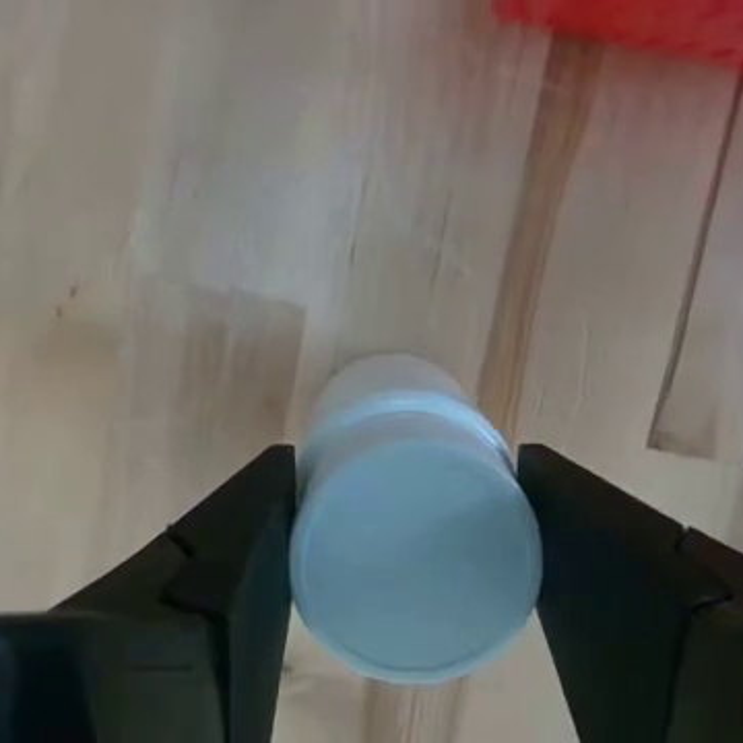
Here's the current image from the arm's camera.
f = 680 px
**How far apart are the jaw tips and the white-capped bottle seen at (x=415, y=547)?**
0.02 meters

